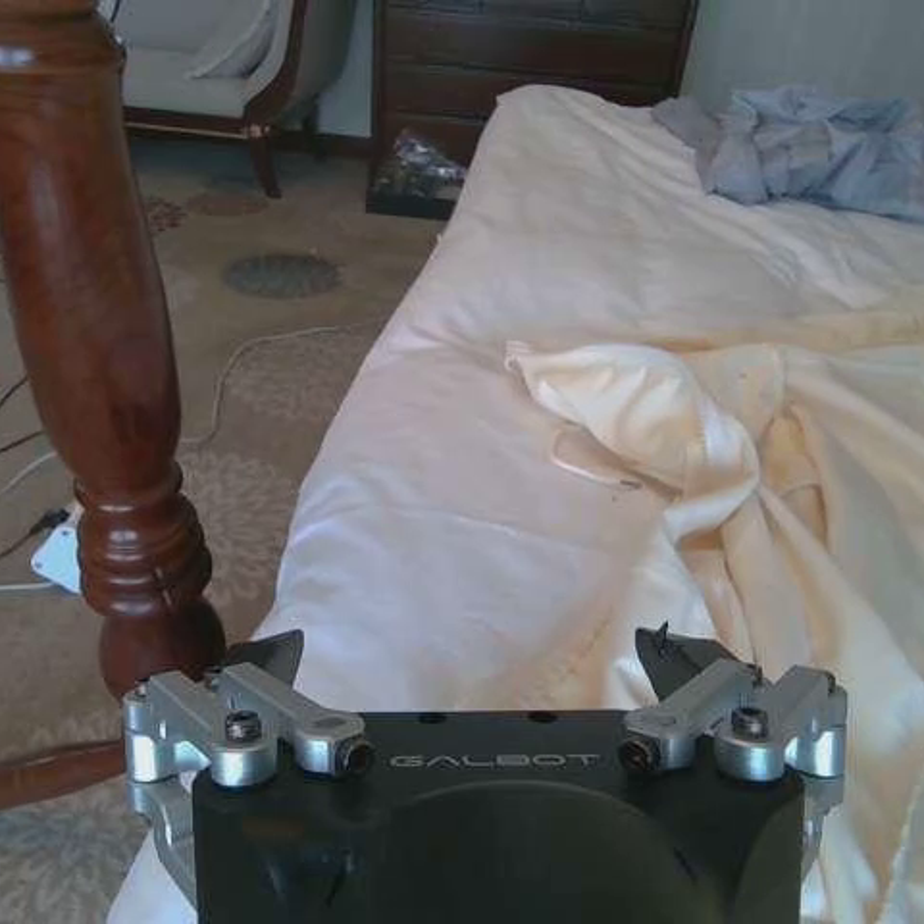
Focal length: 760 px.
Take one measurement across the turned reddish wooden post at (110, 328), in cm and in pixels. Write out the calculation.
Real size ≈ 9.0 cm
Endpoints: (22, 351), (166, 315)
Apparent size = √((166 − 22)² + (351 − 315)²) = 148 px
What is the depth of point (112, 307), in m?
0.47
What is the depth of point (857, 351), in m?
0.58
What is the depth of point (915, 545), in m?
0.40
